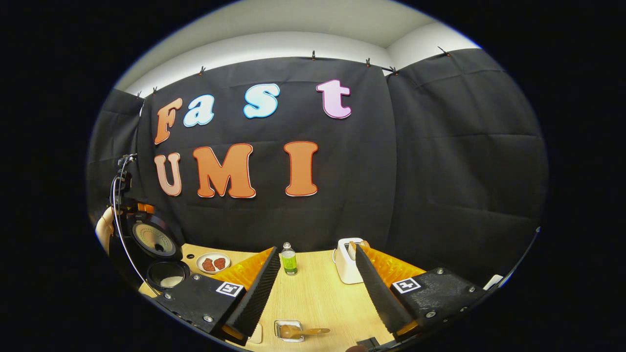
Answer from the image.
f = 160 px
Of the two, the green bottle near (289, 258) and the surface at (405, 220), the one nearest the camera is the green bottle near (289, 258).
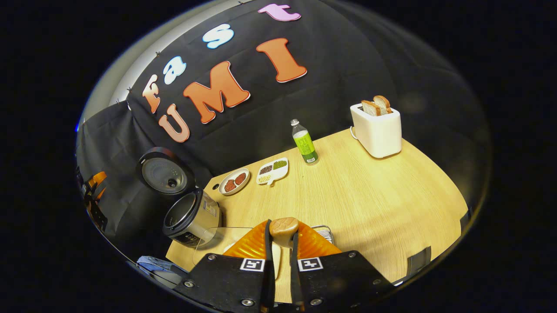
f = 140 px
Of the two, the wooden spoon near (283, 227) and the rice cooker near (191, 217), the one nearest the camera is the wooden spoon.
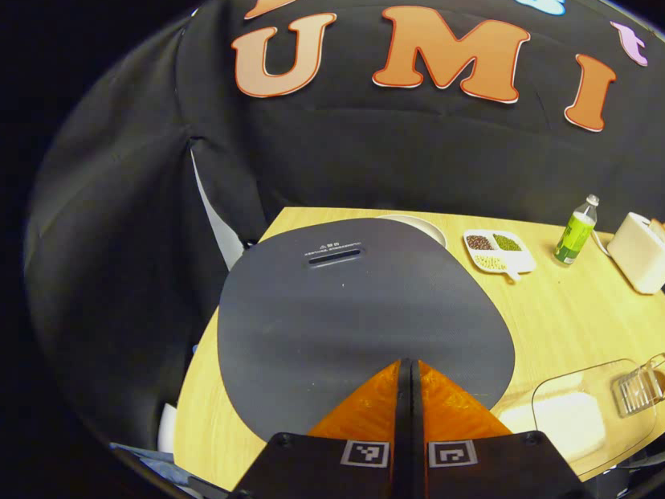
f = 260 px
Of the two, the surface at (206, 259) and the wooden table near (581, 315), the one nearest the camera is the wooden table near (581, 315).
